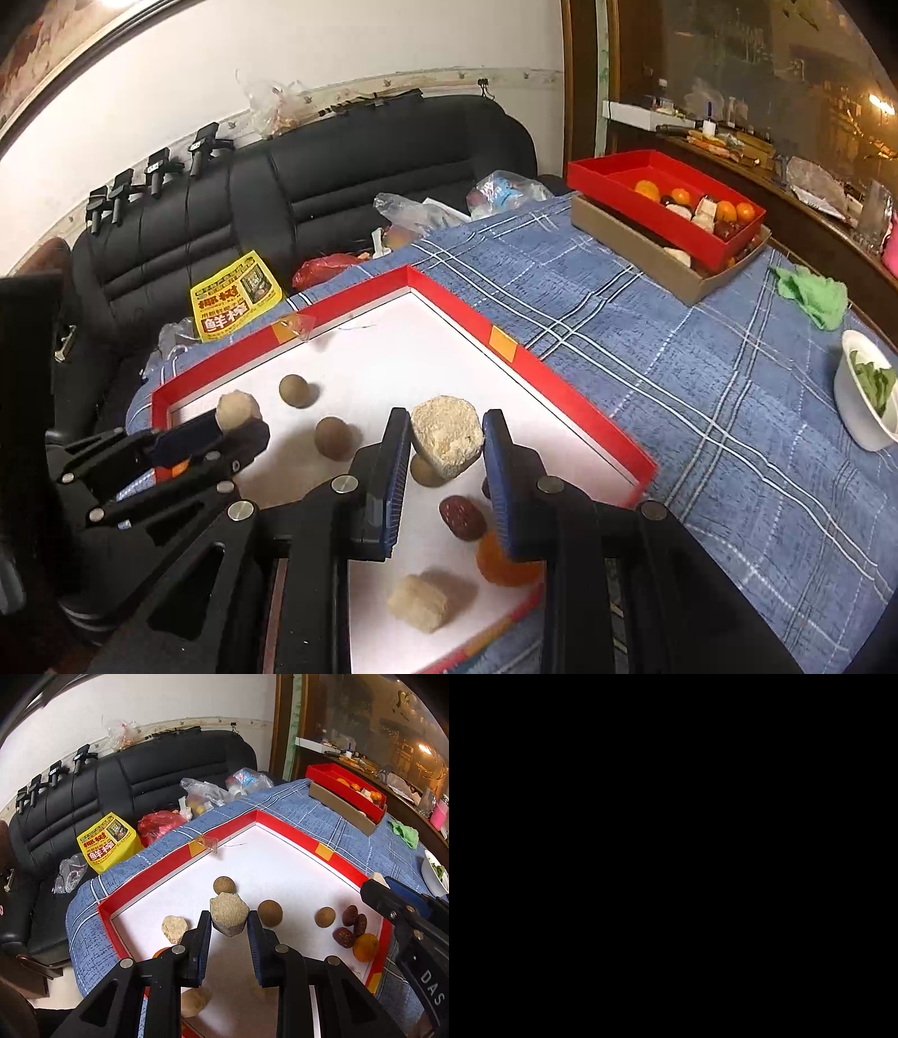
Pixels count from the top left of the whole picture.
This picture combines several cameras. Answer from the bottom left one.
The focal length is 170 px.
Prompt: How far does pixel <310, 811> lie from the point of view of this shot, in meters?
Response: I'd say 0.335 m.

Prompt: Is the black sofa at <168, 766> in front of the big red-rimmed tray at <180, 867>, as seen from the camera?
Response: No.

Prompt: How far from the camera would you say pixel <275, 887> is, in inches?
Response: About 7.8 in from the camera.

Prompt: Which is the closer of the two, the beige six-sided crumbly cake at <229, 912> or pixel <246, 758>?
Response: The beige six-sided crumbly cake at <229, 912>, it seems.

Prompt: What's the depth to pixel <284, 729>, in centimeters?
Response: Somewhere near 92.3 cm.

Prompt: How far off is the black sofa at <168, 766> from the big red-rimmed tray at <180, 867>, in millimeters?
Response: 914 mm or so.

